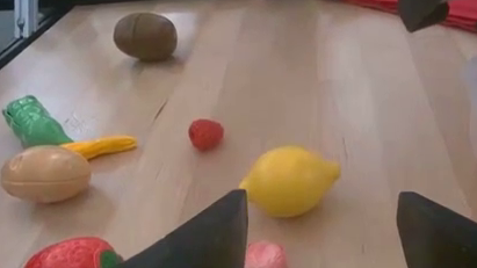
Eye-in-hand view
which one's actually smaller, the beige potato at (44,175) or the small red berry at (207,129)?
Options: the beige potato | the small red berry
the small red berry
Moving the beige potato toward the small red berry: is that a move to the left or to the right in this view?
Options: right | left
right
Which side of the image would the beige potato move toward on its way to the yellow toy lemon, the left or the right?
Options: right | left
right
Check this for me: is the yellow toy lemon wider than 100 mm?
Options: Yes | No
No
